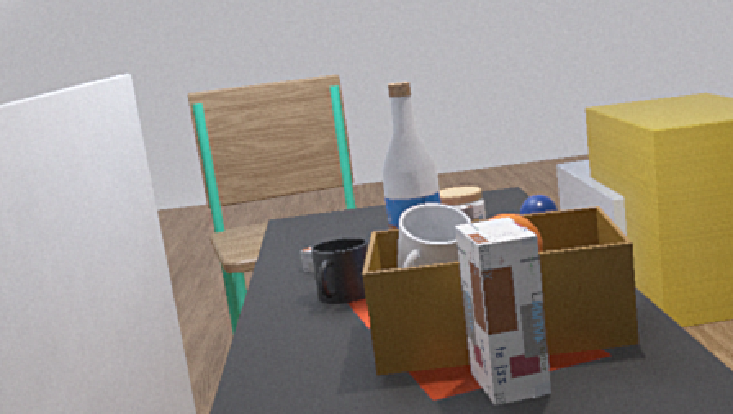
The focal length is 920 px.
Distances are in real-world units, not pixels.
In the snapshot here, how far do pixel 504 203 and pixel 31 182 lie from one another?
0.923 m

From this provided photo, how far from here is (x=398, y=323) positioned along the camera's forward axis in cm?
102.4

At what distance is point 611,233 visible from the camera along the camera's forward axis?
3.575 ft

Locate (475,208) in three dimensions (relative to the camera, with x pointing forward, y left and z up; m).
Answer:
(1.420, -0.169, -0.003)

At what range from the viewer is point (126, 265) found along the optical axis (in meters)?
1.677

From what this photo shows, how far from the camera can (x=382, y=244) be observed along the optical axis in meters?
1.208

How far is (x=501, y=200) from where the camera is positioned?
1.882 meters

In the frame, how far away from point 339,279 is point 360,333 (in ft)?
0.474

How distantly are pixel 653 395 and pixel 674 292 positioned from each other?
1.867m

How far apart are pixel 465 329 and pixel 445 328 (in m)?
0.022

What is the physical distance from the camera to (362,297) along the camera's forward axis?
1331 mm

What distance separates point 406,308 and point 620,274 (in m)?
0.242

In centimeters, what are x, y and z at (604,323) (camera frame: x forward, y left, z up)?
(101.0, -26.8, -13.1)

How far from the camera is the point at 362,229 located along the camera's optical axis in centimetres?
178.2

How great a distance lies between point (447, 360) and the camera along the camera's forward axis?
103.0 centimetres

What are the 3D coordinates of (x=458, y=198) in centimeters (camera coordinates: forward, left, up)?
(141.4, -14.3, 1.2)

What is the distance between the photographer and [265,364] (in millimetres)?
1128
